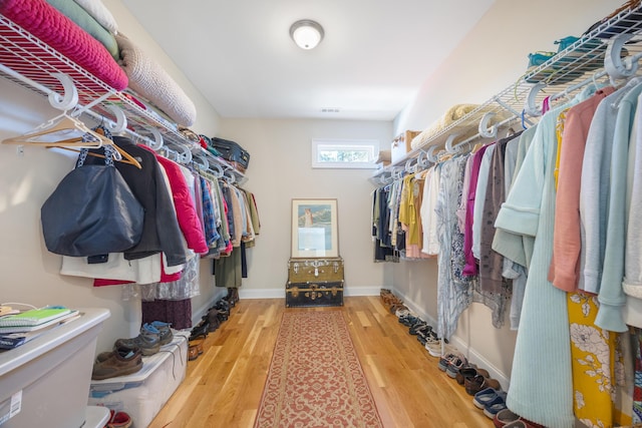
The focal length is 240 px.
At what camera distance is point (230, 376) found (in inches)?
66.1

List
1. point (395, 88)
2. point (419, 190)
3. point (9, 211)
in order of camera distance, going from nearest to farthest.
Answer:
point (9, 211) < point (419, 190) < point (395, 88)

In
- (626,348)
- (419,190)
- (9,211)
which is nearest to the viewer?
(626,348)

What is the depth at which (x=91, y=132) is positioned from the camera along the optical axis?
3.22 feet

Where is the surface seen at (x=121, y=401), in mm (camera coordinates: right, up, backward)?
(-997, -939, -1197)

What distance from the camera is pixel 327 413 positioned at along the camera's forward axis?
1.35 meters

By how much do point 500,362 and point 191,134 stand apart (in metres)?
2.66

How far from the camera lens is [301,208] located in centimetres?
342

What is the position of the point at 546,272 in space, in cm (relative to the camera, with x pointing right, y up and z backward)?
(75, -19, -79)

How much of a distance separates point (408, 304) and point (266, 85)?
3.00 metres

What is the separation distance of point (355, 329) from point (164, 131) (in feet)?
7.58

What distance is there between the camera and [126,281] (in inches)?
47.3

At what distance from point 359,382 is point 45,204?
193 centimetres

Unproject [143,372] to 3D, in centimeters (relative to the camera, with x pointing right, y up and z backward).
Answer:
(-93, -83, -125)

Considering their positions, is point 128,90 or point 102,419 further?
point 128,90

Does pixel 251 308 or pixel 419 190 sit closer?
pixel 419 190

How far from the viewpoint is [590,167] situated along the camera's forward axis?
2.31ft

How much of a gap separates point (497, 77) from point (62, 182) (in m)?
2.49

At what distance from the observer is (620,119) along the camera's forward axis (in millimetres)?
659

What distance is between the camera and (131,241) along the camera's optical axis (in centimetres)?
105

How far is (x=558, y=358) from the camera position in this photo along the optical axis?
771mm

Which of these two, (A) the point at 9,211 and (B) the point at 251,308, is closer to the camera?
(A) the point at 9,211

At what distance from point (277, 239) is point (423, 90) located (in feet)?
8.38
